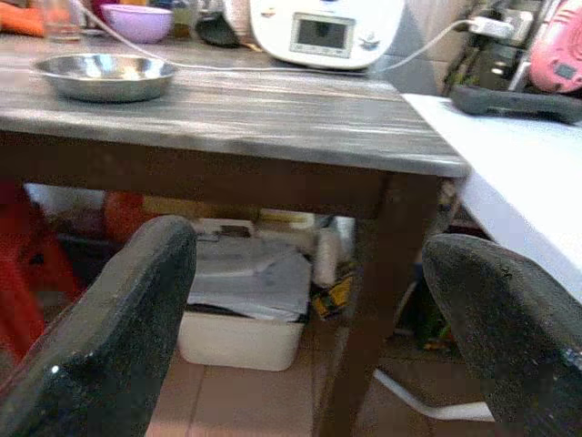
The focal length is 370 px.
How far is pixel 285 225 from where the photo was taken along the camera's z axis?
101.9cm

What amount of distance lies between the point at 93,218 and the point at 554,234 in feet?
3.495

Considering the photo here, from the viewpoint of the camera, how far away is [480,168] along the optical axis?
0.372 m

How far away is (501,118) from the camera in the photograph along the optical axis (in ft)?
1.890

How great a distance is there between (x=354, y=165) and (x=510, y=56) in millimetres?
517

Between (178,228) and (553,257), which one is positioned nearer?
(178,228)

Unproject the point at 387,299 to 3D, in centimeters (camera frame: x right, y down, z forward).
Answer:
(12.7, 11.2, 49.5)

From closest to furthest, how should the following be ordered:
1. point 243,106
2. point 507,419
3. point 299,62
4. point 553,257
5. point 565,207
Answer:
point 507,419 → point 553,257 → point 565,207 → point 243,106 → point 299,62

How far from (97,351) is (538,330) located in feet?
0.239

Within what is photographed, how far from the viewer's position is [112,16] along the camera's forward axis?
75.0 centimetres

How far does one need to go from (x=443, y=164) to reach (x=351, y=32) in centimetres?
44.3

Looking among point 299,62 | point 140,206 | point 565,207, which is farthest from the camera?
point 140,206

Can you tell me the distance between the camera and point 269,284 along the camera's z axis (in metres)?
0.862

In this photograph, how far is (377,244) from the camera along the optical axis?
44.4 cm

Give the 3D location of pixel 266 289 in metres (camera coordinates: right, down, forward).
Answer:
(-0.062, 0.169, 0.853)

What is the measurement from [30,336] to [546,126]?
3.261ft

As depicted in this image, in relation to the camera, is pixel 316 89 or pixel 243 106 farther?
pixel 316 89

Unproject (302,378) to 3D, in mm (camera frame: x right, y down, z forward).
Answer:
(23, 420, 955)

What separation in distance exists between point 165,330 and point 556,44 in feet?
2.417

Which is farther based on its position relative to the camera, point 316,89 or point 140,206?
point 140,206

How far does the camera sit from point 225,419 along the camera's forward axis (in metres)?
0.848

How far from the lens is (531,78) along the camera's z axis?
0.634 m

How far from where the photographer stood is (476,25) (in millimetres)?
715
